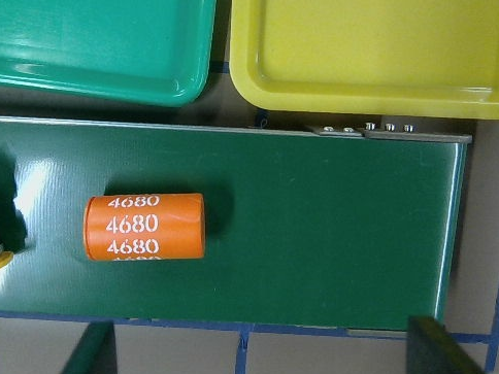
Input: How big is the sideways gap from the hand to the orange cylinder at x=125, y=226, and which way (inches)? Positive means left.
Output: 3.1
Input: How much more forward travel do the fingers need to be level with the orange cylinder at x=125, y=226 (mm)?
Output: 169
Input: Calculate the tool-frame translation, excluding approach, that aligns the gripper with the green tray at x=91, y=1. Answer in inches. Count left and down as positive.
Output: 4.8, -6.5
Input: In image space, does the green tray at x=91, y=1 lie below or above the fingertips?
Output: above
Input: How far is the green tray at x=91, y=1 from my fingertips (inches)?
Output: 12.9
